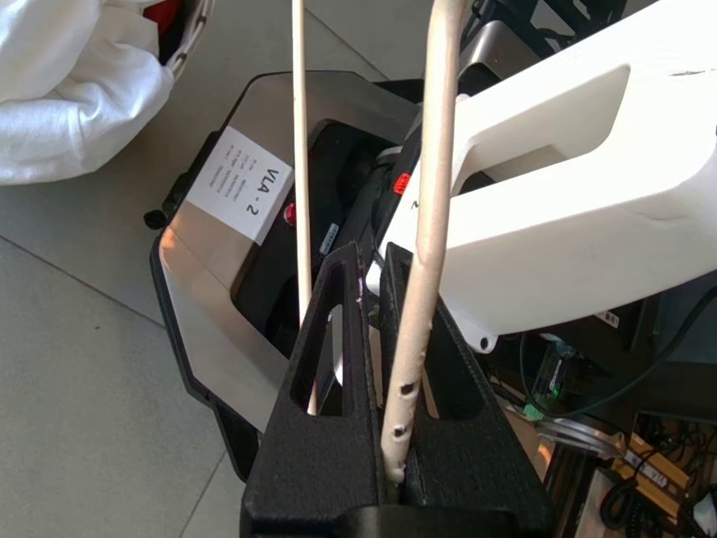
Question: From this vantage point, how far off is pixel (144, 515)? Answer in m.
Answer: The camera is 0.712 metres from pixel (144, 515).

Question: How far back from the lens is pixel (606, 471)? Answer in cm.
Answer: Around 108.3 centimetres.

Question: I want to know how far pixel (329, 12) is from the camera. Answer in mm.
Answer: 929 millimetres from the camera.

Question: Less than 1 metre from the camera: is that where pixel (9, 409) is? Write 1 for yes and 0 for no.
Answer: 1

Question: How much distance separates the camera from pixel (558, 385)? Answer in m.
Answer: About 0.508 metres from the camera.

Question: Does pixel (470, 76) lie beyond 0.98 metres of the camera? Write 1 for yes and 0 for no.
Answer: 0

